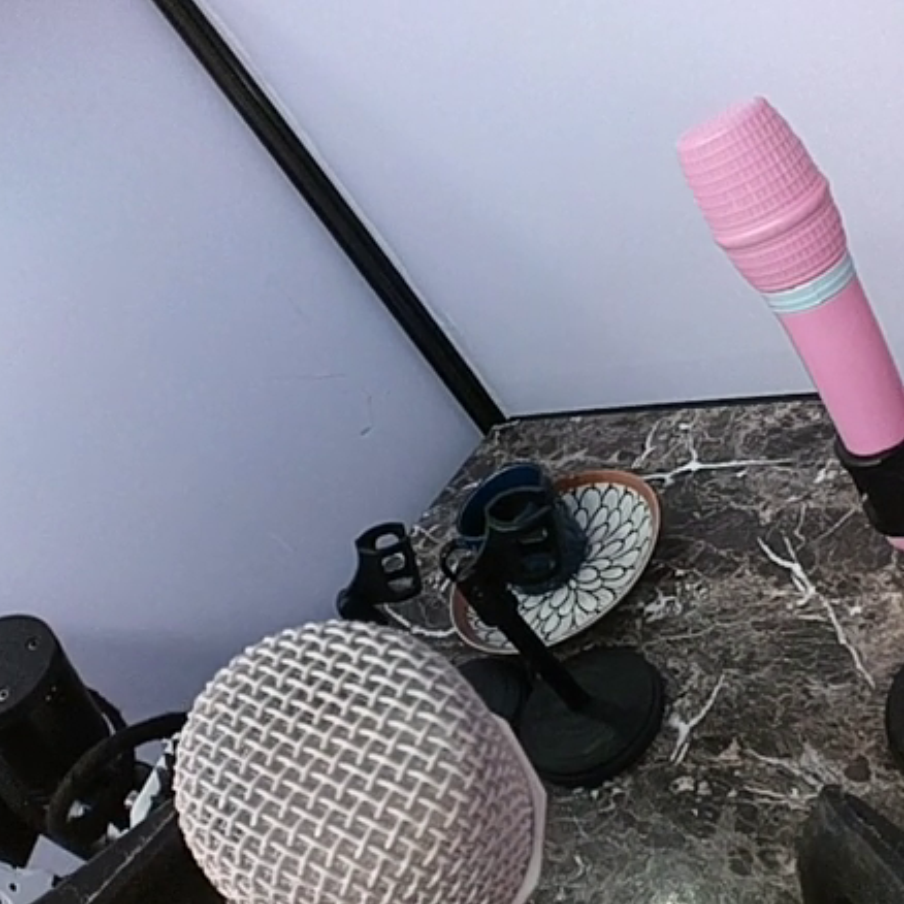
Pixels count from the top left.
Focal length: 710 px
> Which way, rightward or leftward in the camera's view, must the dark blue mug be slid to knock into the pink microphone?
Rightward.
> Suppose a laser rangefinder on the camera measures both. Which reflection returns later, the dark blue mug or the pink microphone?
The dark blue mug.
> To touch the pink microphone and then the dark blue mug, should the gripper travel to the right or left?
Left.
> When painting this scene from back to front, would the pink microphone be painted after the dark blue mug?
Yes.
